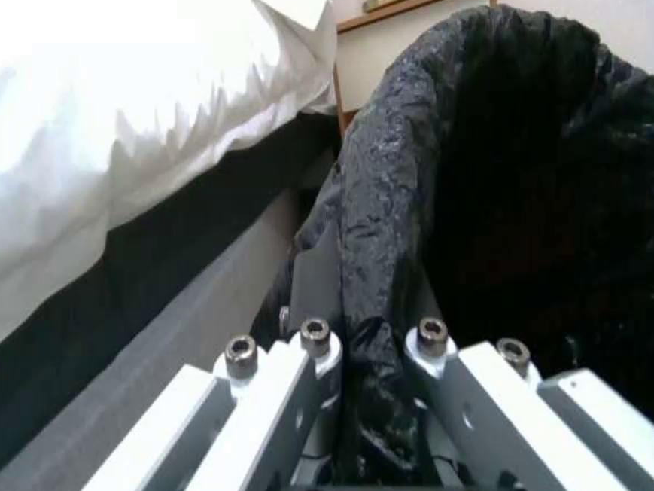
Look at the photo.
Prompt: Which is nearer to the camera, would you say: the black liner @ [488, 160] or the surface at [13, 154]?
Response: The black liner @ [488, 160] is nearer the lens.

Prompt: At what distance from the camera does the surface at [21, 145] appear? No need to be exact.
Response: Looks like 29 centimeters.

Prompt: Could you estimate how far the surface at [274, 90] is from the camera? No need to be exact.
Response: About 69 centimeters from the camera.

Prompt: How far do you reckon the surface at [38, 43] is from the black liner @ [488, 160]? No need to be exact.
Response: Straight line: 37 centimeters.

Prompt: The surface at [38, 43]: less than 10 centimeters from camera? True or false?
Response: False

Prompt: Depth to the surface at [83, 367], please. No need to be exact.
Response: The surface at [83, 367] sits about 39 centimeters away.

